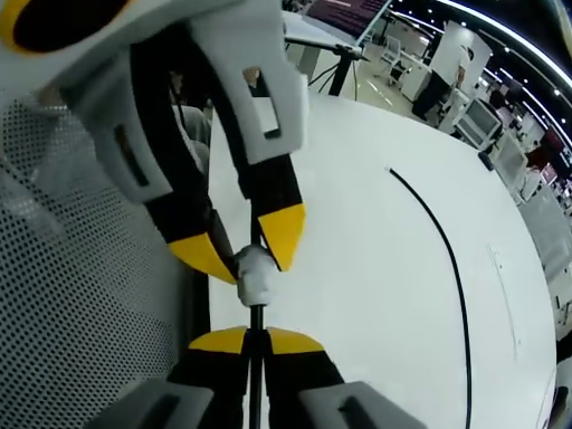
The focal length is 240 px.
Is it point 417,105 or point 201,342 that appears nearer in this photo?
point 201,342

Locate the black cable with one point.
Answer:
[254,402]

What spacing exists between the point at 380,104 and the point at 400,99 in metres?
0.959

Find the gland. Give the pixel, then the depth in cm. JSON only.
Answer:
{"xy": [256, 268], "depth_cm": 11.1}

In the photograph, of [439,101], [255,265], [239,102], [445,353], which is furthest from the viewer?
[439,101]

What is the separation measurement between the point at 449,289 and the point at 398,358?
0.151 metres

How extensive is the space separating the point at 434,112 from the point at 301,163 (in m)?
3.987

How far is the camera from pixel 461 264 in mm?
324

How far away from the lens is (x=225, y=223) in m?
0.254

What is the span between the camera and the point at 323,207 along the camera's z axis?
30.6cm

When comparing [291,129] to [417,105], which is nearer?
[291,129]

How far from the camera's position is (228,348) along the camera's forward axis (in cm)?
7.9

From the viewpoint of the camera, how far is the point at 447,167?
0.521 meters

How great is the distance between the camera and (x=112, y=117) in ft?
0.193

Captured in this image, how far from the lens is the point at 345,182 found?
348mm

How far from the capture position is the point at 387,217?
329 millimetres

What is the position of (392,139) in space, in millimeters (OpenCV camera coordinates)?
(252, -177, 495)

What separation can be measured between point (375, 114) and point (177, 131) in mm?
602

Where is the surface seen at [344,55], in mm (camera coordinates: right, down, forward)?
(144, -367, 445)
